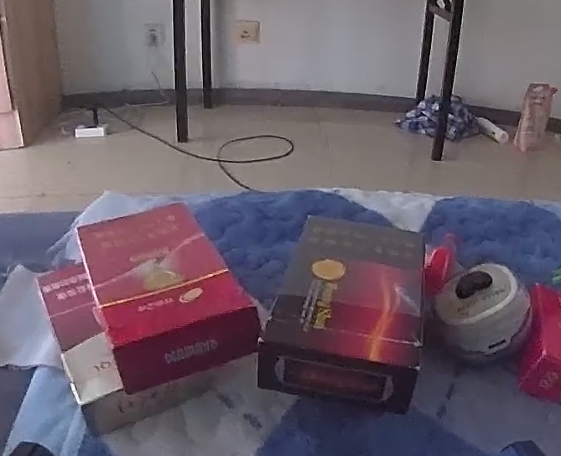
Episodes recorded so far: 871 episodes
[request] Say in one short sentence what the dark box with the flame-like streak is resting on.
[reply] It is resting on a blue and white padded cloth.
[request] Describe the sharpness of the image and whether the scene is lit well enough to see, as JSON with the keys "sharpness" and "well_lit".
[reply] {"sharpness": "slightly soft", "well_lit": true}
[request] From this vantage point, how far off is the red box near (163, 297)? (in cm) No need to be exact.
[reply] 19 cm
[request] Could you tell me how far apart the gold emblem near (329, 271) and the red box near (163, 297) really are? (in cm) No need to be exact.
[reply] 7 cm
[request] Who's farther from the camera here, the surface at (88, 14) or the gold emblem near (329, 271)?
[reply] the surface at (88, 14)
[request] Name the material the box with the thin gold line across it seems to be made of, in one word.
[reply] Cardboard
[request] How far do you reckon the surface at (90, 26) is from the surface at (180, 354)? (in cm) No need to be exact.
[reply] 191 cm
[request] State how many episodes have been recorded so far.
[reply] 871 episodes
